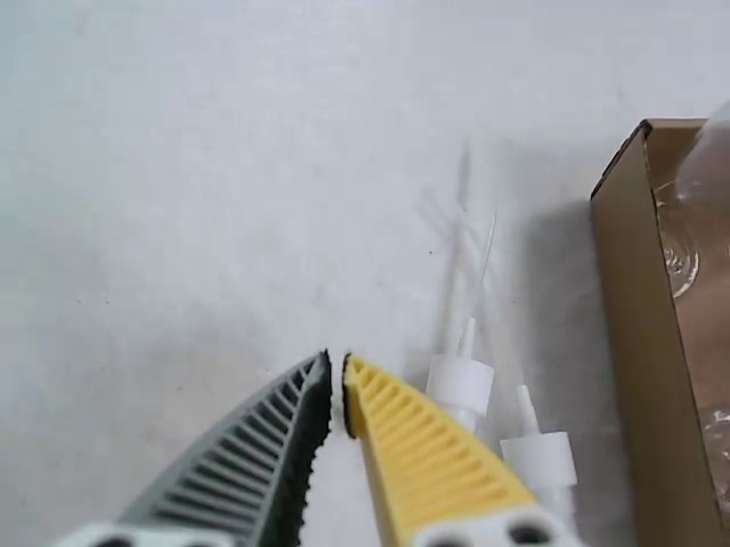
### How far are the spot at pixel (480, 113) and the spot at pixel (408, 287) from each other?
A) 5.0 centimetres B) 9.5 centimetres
B

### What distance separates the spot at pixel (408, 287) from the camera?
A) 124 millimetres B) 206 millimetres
B

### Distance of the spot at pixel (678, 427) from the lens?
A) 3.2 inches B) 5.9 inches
B

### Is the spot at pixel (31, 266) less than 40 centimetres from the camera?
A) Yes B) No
A

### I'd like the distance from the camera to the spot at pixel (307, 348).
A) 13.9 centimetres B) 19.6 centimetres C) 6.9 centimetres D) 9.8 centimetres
B

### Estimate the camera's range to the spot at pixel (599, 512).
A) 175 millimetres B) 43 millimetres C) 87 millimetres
A

